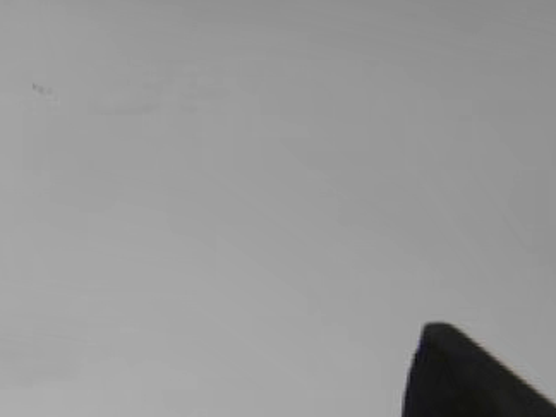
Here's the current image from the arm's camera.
Depth of the spot at pixel (108, 67) from the viewer?
approximately 17.5 inches
Less than 10 inches between the lens and the spot at pixel (328, 24)? Reply YES or NO.
NO
Work out how far the spot at pixel (141, 247) is from the camera's viewpoint.
approximately 14.6 inches
How much distance separates the camera from the spot at pixel (223, 410)?
approximately 12.8 inches
